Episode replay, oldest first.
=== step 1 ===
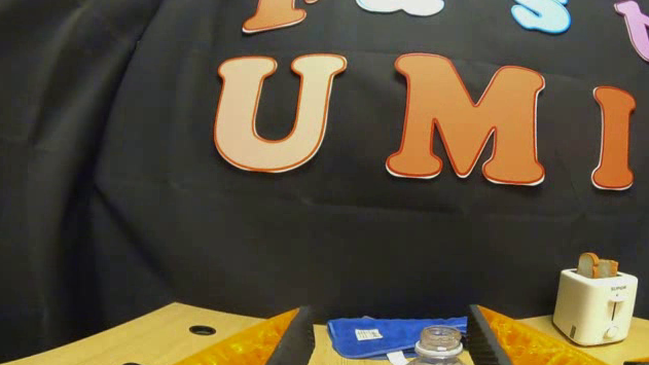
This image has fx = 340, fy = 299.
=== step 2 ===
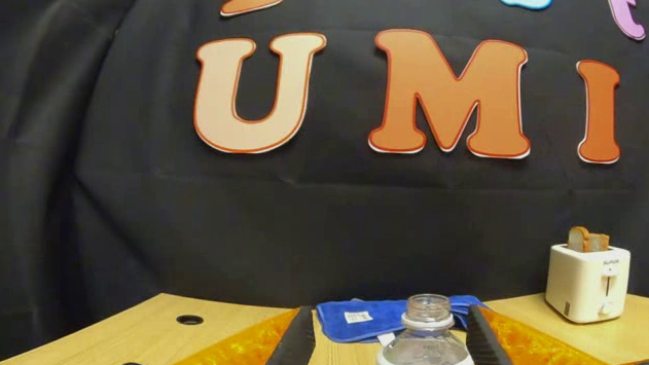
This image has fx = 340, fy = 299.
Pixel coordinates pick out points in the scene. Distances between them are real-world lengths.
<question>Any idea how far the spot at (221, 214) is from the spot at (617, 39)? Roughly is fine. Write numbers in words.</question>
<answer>One hundred seventeen centimetres.</answer>
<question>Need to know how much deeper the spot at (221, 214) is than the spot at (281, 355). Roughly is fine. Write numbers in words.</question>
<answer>Fifty-four centimetres.</answer>
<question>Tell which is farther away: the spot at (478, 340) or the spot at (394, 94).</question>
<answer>The spot at (394, 94).</answer>
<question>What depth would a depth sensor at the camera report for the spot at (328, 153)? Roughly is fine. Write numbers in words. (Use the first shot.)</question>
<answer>Sixty-five centimetres.</answer>
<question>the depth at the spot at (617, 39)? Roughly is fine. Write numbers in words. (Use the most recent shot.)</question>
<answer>Fifty-seven centimetres.</answer>
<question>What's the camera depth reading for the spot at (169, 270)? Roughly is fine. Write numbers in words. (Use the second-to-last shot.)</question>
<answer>Sixty-eight centimetres.</answer>
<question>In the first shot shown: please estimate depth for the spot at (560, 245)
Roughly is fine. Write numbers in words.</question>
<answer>Fifty-nine centimetres.</answer>
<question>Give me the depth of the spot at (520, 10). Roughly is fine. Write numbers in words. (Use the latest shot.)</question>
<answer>Sixty-two centimetres.</answer>
